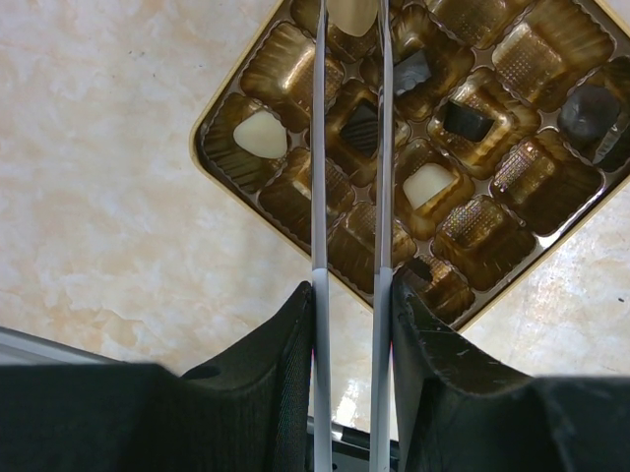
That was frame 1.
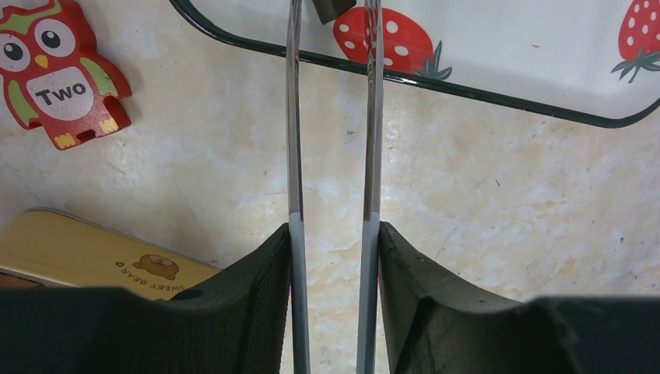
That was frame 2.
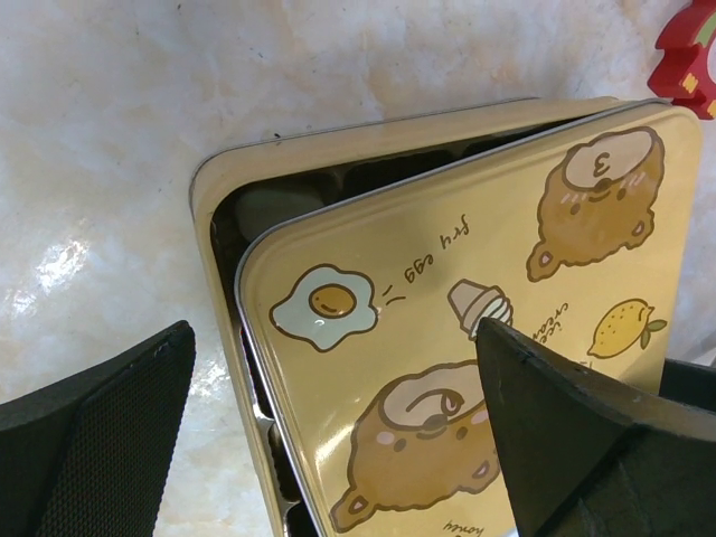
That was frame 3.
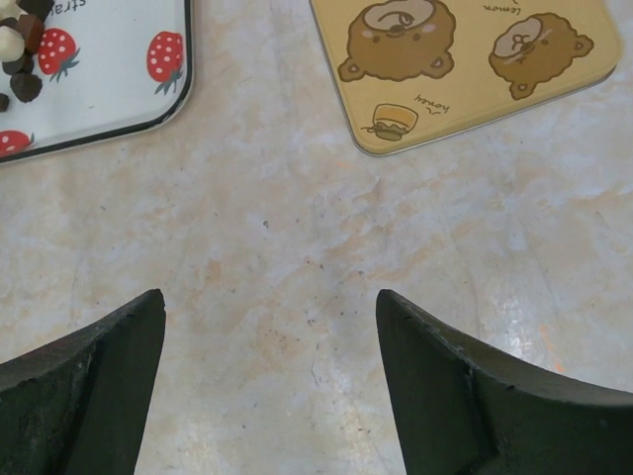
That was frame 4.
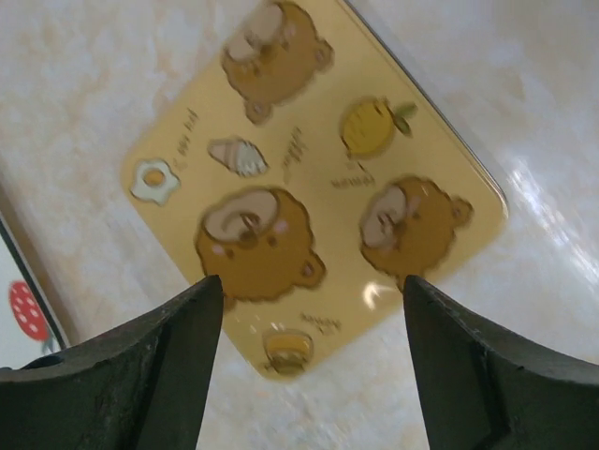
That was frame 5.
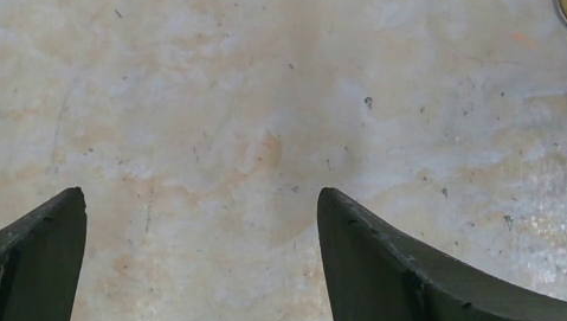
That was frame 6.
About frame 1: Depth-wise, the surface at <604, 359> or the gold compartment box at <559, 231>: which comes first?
the gold compartment box at <559, 231>

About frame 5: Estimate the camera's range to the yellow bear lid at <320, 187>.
approximately 9 inches

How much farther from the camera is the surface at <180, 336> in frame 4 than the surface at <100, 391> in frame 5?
11 inches

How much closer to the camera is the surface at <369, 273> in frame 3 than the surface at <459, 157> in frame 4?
6 inches

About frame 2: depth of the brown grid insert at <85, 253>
approximately 8 inches

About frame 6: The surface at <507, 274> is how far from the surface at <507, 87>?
approximately 3 inches

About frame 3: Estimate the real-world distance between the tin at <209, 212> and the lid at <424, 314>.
approximately 3 inches

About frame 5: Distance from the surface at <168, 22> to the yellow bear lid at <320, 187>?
approximately 6 inches

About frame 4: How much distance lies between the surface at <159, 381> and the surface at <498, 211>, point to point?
approximately 11 inches

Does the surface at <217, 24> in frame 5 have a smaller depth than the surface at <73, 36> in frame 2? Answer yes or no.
no

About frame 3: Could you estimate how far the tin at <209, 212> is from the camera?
approximately 5 inches

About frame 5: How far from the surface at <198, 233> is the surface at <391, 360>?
approximately 6 inches

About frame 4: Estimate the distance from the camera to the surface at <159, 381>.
approximately 13 inches

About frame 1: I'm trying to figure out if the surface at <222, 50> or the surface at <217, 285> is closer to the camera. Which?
the surface at <222, 50>

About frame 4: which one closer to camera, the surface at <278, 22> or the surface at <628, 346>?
the surface at <628, 346>

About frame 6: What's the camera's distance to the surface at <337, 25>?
approximately 11 inches

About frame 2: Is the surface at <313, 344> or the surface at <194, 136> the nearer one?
the surface at <194, 136>

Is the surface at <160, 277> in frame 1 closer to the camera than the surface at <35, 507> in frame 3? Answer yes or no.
no

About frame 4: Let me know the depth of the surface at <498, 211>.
approximately 12 inches

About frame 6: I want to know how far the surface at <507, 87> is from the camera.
approximately 10 inches

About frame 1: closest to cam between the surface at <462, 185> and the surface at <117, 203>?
the surface at <462, 185>

